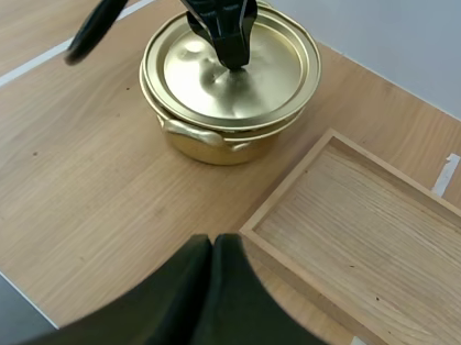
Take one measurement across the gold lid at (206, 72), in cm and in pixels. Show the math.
True size ≈ 16.9 cm
Edge pixels: (145, 80), (319, 59)
Size in pixels = √((319 - 145)² + (80 - 59)²) = 175 px
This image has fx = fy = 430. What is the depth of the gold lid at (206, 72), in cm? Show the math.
Distance from the camera = focal length × true size / size in pixels = 430 × 16.9 / 175 = 41.5 cm
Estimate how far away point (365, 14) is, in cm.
52.5
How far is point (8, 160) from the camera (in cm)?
40.3
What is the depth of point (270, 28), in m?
0.448
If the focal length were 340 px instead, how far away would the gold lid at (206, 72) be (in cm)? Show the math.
Distance from the camera = focal length × true size / size in pixels = 340 × 16.9 / 175 = 32.8 cm
